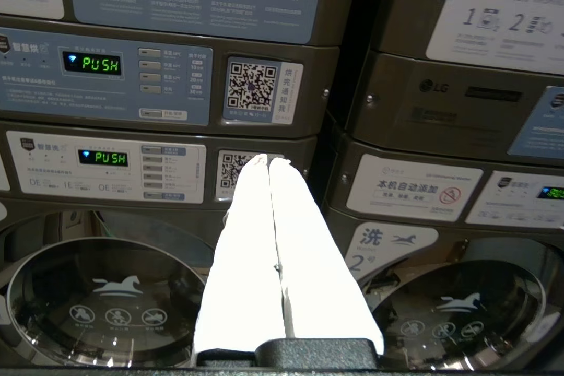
### Would the QR sticker at (251, 87) go between two walls 5 inches apart? (Y/N)
Y

### what's the real distance the QR sticker at (251, 87) to the matt white label at (411, 189)
Roughly is fine.
roughly 12 inches

### If you measured the matt white label at (411, 189) with a tape, what would you get along its longest side? Roughly is fine.
roughly 8 inches

### Compare the QR sticker at (251, 87) with the matt white label at (411, 189): which one is closer to the camera?
the QR sticker

